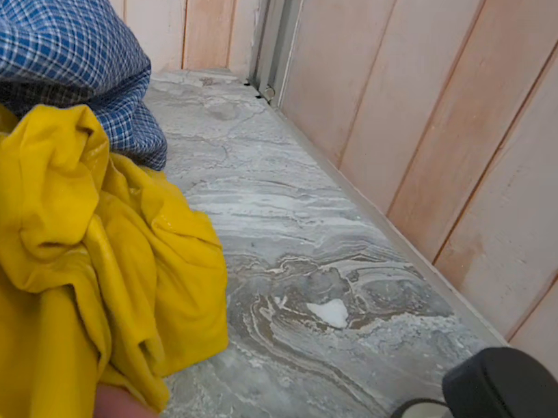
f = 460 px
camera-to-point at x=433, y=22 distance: 13.9 inches.
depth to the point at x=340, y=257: 11.8 inches.
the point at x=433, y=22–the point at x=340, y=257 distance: 6.6 inches.
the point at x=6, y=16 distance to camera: 6.9 inches.
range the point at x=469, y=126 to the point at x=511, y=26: 2.3 inches.
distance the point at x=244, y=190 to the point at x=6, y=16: 7.6 inches.
